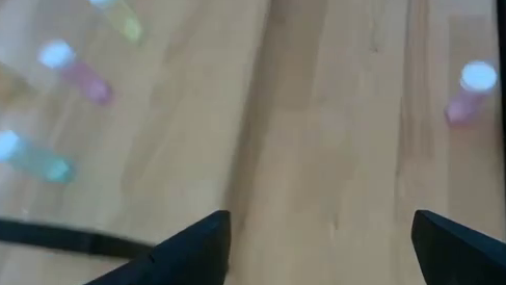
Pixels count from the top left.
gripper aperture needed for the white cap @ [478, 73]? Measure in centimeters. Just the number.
3
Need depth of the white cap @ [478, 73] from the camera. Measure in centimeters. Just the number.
28
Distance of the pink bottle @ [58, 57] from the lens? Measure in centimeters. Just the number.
29
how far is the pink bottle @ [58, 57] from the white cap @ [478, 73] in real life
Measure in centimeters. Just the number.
36
